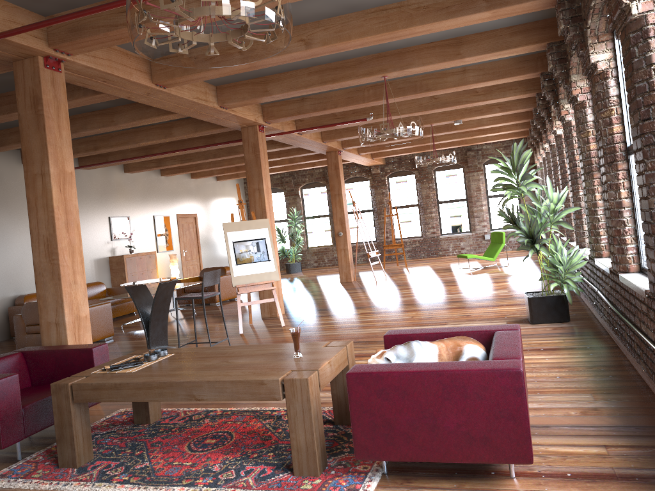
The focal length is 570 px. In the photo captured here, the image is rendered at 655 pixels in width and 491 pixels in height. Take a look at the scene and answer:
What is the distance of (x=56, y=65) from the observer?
5.05 meters

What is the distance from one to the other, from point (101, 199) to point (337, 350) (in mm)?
10278

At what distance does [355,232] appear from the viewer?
60.1 feet

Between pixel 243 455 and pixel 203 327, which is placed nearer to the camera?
pixel 243 455

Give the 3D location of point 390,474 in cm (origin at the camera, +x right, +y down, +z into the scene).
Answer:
(34, 136, 302)

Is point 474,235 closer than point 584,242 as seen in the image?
No

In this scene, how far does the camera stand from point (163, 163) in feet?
42.7

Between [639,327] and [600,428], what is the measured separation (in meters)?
1.16

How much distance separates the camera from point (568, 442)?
3.17 m

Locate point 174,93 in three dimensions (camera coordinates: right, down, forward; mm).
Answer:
(-1788, -1474, 6642)

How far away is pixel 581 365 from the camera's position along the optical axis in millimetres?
4609

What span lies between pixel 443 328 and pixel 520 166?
10.2ft

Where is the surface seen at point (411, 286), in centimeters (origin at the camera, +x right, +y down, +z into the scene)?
(164, 132, 1107)

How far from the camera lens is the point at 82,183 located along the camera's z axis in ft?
39.4

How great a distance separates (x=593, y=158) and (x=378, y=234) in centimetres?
1194

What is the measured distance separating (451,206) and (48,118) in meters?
13.9

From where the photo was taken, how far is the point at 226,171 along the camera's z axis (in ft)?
51.8

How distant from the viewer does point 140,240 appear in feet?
44.8

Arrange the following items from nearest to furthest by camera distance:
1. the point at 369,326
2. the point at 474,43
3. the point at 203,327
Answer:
the point at 474,43 < the point at 369,326 < the point at 203,327

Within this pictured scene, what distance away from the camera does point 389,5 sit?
5395 millimetres

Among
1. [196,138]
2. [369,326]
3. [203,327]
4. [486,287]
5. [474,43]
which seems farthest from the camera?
[196,138]

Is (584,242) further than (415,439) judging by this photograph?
Yes

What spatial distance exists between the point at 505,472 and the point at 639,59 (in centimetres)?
251
